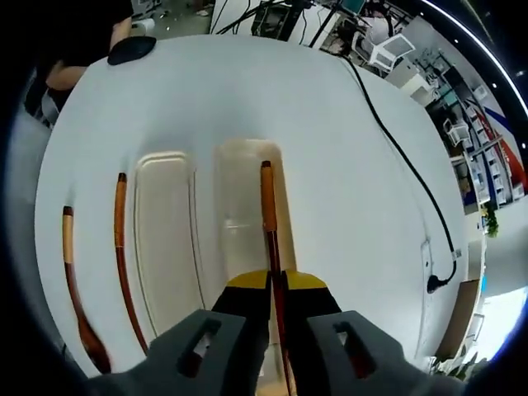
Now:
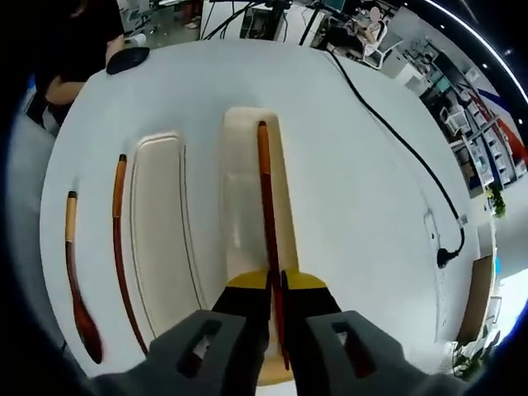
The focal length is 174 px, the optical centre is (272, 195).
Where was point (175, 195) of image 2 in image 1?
[182, 226]
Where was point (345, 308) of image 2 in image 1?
hidden
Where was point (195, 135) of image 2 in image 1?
[203, 158]
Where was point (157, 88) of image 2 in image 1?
[160, 92]
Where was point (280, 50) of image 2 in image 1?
[296, 55]
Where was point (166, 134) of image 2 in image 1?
[171, 154]
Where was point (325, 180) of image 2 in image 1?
[334, 214]
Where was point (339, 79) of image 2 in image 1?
[355, 94]
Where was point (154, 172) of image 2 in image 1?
[158, 198]
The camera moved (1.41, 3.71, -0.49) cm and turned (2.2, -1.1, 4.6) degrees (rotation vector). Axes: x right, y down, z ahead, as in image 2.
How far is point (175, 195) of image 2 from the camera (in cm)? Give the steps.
Match in image 1: (182, 226)
Lens distortion: too large to triangulate
Depth by eye ≈ 13.4 cm
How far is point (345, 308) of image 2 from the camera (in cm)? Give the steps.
Match in image 1: hidden, so can't triangulate
Depth by eye ≈ 13.2 cm
